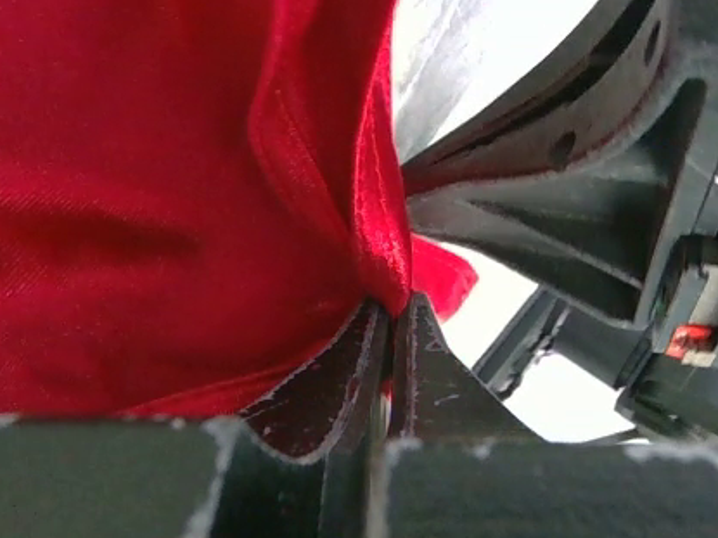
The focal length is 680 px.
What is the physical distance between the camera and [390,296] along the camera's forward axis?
0.132 meters

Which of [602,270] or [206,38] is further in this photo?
[602,270]

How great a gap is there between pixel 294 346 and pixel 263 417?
0.083 meters

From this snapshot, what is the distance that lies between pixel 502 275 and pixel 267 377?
21.7cm

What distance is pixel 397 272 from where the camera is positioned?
0.144 m

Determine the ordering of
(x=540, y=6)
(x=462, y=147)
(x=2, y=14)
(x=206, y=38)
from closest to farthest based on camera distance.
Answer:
(x=2, y=14), (x=206, y=38), (x=462, y=147), (x=540, y=6)

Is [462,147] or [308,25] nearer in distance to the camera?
[308,25]

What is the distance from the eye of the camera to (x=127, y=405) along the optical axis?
0.476ft

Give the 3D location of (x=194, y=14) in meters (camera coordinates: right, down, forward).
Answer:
(-0.027, -0.042, 0.110)

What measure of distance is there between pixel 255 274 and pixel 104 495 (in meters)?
0.114

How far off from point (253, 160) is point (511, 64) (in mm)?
127

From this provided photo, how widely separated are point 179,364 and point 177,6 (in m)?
0.074

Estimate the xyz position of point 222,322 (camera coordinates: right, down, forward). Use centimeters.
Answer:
(-2.9, 1.1, 14.8)

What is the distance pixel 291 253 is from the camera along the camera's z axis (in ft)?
0.489

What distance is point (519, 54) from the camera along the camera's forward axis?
22.5cm

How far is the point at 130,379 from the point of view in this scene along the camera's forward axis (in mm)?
143

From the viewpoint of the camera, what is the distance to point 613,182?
138mm

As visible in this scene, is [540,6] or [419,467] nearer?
[419,467]

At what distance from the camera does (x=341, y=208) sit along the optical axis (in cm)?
14.3

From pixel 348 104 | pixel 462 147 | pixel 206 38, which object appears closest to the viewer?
pixel 206 38

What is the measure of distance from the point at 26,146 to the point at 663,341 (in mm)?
138

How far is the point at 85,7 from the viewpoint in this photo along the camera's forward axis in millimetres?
99

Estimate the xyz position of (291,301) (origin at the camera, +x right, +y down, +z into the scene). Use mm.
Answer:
(-15, 7, 156)
